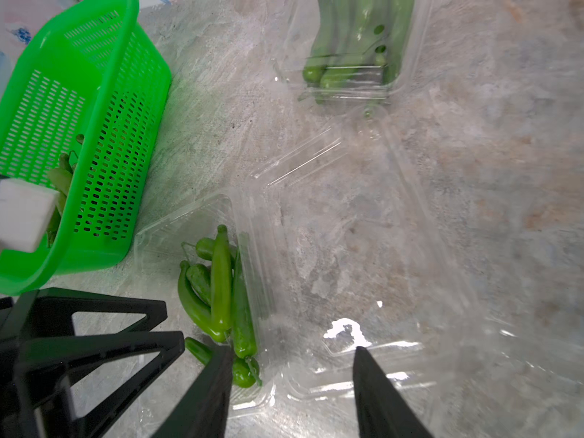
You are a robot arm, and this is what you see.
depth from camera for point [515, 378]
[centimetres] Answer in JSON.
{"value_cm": 16.7}
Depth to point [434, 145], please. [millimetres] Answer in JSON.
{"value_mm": 225}
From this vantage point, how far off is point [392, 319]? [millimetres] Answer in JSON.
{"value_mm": 204}
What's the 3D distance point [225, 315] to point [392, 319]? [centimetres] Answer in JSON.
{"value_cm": 14.5}
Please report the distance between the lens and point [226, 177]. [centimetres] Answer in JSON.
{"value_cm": 31.0}
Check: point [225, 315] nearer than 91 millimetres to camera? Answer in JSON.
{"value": false}
